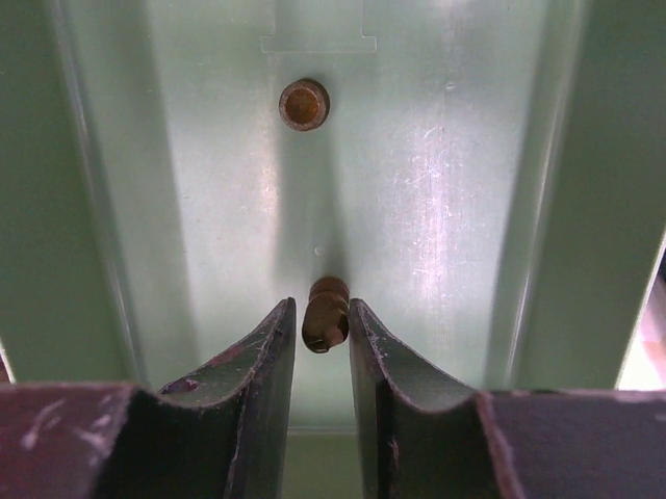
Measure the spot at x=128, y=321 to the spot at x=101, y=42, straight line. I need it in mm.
approx. 110 mm
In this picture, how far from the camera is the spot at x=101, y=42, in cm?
approx. 13.9 cm
